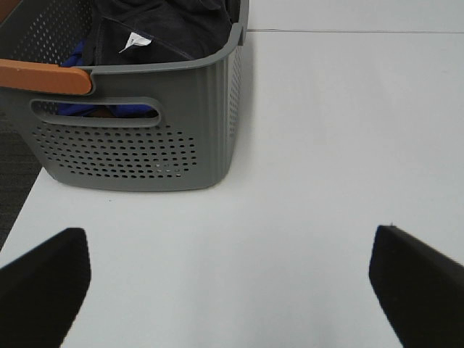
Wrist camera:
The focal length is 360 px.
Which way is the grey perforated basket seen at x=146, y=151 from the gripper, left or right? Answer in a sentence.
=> The grey perforated basket is positioned to the gripper's left.
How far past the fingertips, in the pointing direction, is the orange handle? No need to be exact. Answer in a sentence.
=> The gripper's remaining advance to be level with the orange handle is 0.20 m.
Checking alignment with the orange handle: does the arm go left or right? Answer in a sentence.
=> The side of the gripper that the orange handle is on is the left.
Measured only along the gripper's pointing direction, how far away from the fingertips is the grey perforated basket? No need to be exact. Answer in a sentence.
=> Projected onto the approach axis, the distance from the fingertips to the grey perforated basket comes to 0.26 m.
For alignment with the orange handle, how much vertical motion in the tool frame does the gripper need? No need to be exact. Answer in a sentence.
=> To line the gripper up with the orange handle in its own frame, it must move 0.03 m up.
